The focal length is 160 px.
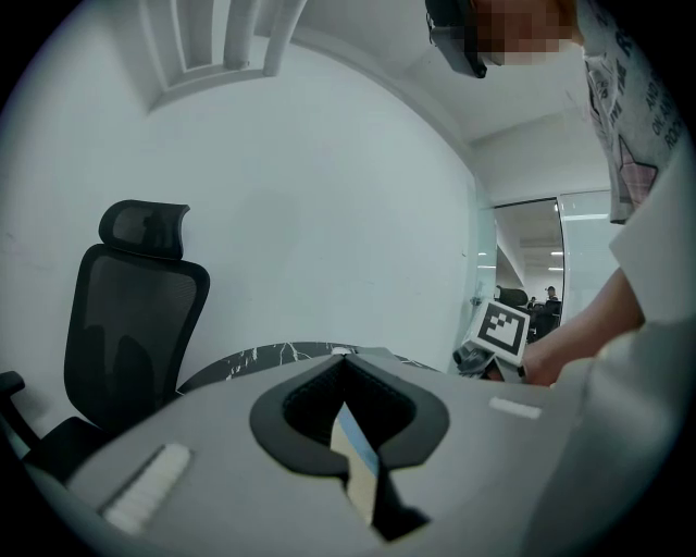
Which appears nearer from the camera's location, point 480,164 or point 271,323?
point 271,323

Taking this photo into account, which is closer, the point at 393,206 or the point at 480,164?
the point at 393,206

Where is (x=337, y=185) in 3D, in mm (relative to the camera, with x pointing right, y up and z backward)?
(-39, 429, -711)

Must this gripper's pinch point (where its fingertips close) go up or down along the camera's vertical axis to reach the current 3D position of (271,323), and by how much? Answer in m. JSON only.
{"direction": "down", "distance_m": 0.132}

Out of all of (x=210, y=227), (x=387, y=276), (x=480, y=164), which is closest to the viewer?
(x=210, y=227)

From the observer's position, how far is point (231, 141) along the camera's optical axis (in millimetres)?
473

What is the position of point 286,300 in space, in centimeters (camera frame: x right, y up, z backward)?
(-23.7, -9.6, -62.9)

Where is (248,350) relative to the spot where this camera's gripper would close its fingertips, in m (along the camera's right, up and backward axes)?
(-0.329, -0.191, -0.356)

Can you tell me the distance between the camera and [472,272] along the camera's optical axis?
55.14 inches

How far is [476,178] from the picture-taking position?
1510mm

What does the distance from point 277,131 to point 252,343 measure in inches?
35.93

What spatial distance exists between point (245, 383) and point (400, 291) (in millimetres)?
935

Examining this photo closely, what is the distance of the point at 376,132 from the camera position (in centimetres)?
80.4

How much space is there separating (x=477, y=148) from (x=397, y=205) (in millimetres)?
2692

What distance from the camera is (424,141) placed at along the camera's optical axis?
1031 millimetres

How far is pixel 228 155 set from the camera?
0.480 m

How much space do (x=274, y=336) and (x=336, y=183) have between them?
2.387 feet

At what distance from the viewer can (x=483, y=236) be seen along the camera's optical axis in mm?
1498

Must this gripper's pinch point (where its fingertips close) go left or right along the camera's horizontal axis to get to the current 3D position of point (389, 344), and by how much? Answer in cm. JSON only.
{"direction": "right", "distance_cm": 24.8}

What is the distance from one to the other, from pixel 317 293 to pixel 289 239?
0.813ft

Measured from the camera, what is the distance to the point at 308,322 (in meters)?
0.672

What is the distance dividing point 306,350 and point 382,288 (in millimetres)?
492

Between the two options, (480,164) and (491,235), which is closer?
(491,235)

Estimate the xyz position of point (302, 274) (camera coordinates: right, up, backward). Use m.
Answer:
(-0.177, 0.008, -0.658)

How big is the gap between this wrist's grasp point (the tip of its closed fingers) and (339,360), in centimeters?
1.6

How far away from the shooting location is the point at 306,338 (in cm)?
66.4

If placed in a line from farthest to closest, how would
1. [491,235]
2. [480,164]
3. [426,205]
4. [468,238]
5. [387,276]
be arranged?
1. [480,164]
2. [491,235]
3. [468,238]
4. [426,205]
5. [387,276]
